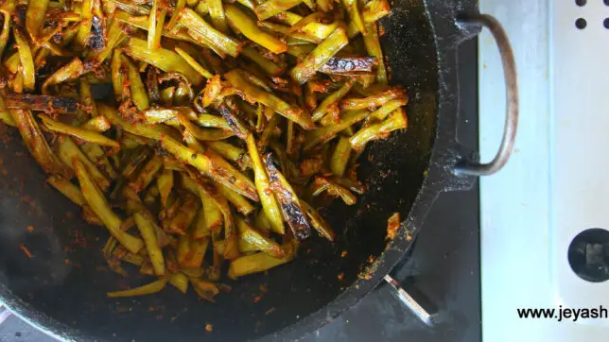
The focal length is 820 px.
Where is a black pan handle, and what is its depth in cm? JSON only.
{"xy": [509, 94], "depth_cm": 39.1}
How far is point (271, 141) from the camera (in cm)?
49.1
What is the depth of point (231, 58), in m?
0.495
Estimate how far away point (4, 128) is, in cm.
49.4
